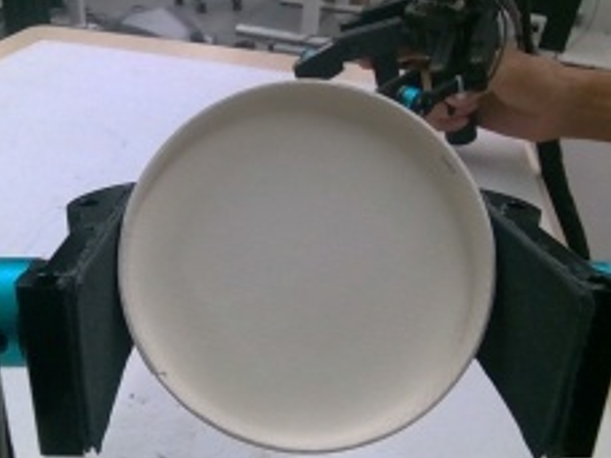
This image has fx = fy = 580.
The camera is separated from pixel 451,408 by 26.0 centimeters.
The vector from pixel 451,408 to pixel 333,336 has a length of 19.1 centimeters.
Pixel 601,57 sits 305.4 centimeters from the camera.
In camera coordinates, pixel 57,381 has a depth of 7.3 centimeters.
Comparing how far pixel 333,336 and pixel 574,54 are from the camera, the farther is pixel 574,54.
Seen from the camera, pixel 330,237 lies at a depth of 9.1 centimeters.
In this image, the depth of pixel 288,111 is roughly 9.1 centimeters.
In the real scene, pixel 288,111 and pixel 601,57 are separated by 341.4 centimeters, point to point.
